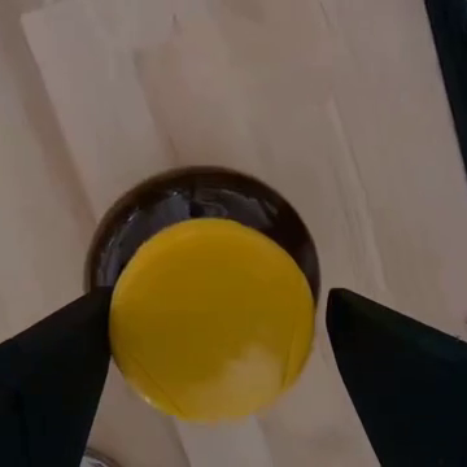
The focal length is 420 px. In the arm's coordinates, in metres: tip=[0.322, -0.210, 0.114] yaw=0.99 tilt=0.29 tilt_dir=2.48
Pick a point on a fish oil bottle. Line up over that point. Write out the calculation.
Fish oil bottle: pixel (210, 315)
Spot straight below the gripper: (228, 310)
Offset right in the picture ~ -0.005 m
Offset up in the picture ~ 0.003 m
Picture right, in the arm's axes = (cos(yaw), sin(yaw)) = (cos(0.99), sin(0.99)) = (0.549, 0.836)
Picture up, in the arm's axes = (-sin(yaw), cos(yaw)) = (-0.836, 0.549)
Move = offset right * picture right + offset up * picture up = -0.005 * (0.549, 0.836) + 0.003 * (-0.836, 0.549) = (-0.005, -0.003) m
Goal = tip + move = (0.322, -0.210) + (-0.005, -0.003) = (0.317, -0.213) m
Distance to move = sqrt((-0.005)**2 + (-0.003)**2) = 0.006 m
Lined up already (within 0.02 m)? 0.006 < 0.02, so yes
